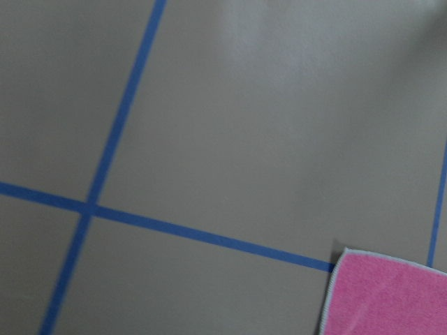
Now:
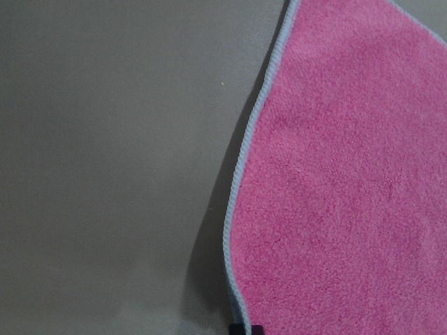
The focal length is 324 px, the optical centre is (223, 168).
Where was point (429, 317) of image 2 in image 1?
out of view
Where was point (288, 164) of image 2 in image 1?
out of view
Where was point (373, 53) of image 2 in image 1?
[375, 292]
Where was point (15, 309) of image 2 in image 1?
out of view
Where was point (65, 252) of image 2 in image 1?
out of view
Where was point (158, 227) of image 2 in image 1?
out of view
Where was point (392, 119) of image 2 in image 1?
[390, 324]
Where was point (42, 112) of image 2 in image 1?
out of view
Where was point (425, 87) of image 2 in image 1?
[408, 298]
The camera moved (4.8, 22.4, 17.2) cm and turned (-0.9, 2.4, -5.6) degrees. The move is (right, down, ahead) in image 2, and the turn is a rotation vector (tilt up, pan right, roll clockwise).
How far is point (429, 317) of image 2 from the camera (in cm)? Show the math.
Same point in image 1: out of view, so can't triangulate
Estimated depth ≈ 21.6 cm
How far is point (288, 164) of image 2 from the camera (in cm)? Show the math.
Same point in image 1: out of view, so can't triangulate
Estimated depth ≈ 18.4 cm
